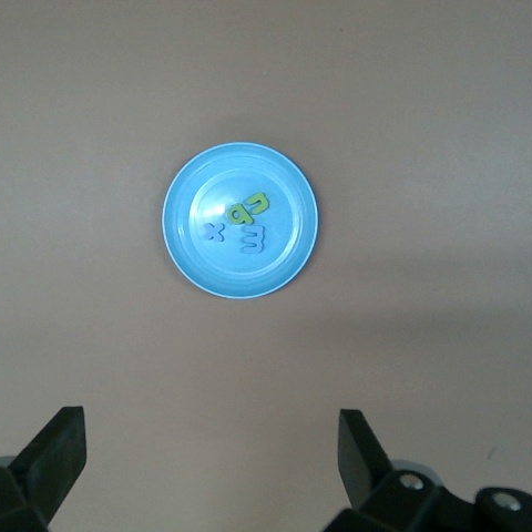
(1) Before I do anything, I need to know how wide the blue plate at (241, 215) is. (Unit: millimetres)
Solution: 198 millimetres
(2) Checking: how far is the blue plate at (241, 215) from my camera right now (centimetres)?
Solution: 56.4 centimetres
